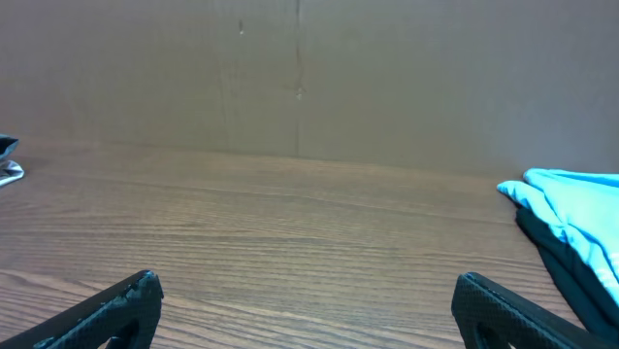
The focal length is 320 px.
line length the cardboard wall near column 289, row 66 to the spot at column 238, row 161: 20.5cm.
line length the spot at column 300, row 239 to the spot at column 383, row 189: 19.9cm.
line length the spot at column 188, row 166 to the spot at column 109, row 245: 23.2cm.
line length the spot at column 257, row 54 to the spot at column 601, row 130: 60.9cm.
